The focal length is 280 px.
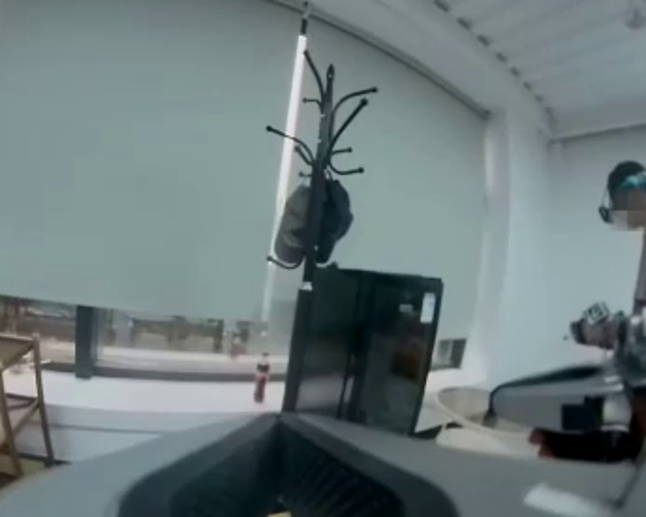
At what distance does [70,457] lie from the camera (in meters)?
0.673

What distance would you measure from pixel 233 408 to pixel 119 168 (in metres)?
1.101

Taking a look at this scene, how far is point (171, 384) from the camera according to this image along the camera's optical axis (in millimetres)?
1095

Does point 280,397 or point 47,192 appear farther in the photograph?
point 280,397

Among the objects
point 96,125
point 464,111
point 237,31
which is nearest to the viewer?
point 96,125

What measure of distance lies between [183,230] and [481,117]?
7.840 ft

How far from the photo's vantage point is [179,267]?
1.065m

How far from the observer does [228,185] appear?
115.8 centimetres

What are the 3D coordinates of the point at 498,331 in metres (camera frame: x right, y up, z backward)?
(1.302, -0.517, -1.954)

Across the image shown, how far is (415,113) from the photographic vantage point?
5.629 ft

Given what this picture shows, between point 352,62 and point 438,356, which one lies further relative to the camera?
point 438,356

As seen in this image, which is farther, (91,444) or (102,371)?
(102,371)

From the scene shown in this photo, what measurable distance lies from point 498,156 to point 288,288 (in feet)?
6.413

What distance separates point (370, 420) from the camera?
2.874 feet

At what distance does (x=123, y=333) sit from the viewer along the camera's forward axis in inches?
41.43

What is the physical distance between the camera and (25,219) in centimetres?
72.8

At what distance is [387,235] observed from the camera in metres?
1.599

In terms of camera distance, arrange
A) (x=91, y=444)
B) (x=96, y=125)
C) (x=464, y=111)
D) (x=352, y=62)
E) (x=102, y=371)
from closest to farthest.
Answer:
(x=91, y=444) → (x=96, y=125) → (x=102, y=371) → (x=352, y=62) → (x=464, y=111)

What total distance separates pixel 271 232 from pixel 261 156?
349 mm

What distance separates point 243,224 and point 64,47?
1.159 m

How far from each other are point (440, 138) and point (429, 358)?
4.861ft

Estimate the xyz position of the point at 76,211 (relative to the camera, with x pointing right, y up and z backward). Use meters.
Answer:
(-0.946, 0.199, -0.838)

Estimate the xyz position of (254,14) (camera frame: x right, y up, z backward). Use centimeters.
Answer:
(-29.4, 127.1, -118.3)
